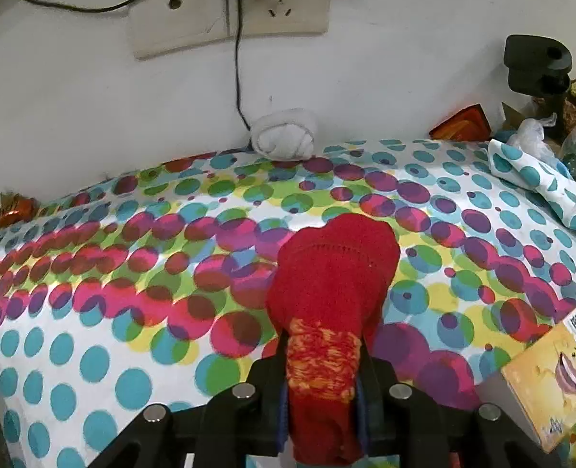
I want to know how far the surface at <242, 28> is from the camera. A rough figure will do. 0.20 m.
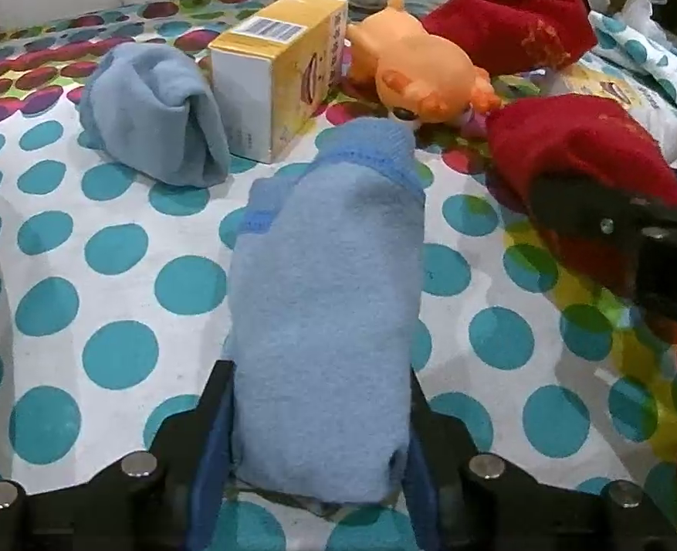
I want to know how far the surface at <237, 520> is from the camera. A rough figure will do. 0.11 m.
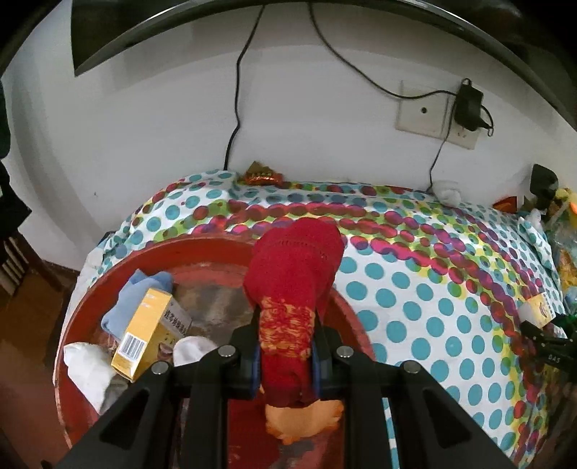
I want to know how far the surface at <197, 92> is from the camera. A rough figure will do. 0.28 m.
